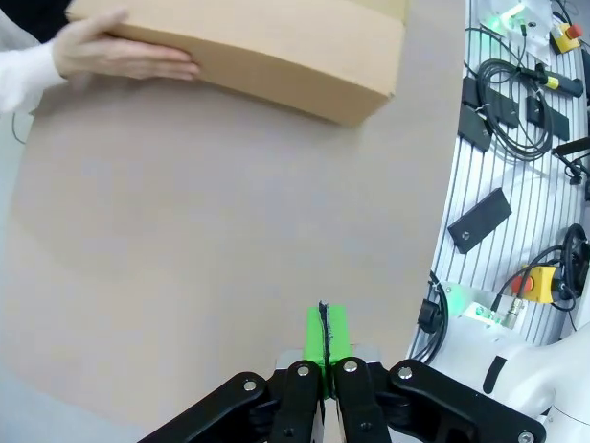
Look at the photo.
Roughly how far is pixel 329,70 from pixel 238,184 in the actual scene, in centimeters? About 17.5 cm.
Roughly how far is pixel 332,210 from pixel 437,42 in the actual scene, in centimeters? About 31.6 cm.
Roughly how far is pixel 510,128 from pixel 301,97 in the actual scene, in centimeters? About 51.6 cm.
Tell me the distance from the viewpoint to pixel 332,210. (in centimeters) About 42.8 cm.
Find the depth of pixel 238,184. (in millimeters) About 415 mm.
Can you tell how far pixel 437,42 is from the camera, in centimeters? About 45.7 cm.
